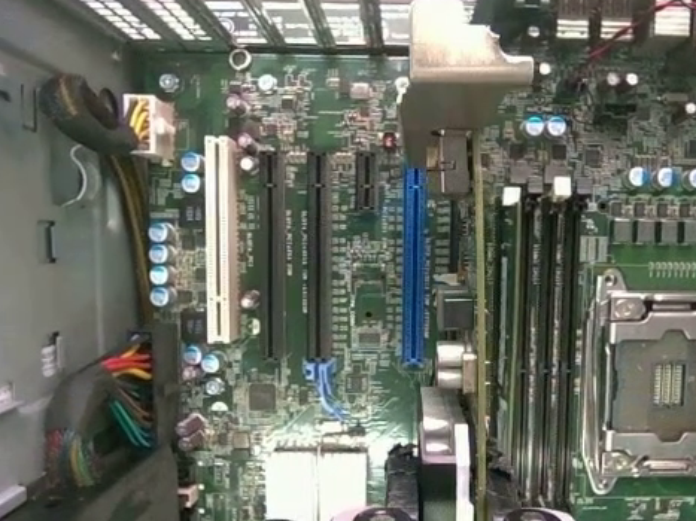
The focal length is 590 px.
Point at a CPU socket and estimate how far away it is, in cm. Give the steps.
Pixel: (666, 384)
Opposite edges: (665, 475), (669, 292)
Size in the image = sqrt((669 - 665)^2 + (475 - 292)^2) = 183 px
Physical size: about 8.4 cm
Distance = focal length * physical size / size in the image = 590 * 8.4 / 183 = 27.1 cm
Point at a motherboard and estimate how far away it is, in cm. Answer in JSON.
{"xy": [647, 174], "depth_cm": 25.1}
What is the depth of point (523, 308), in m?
0.26
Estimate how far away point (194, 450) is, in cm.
26.3
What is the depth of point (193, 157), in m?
0.24
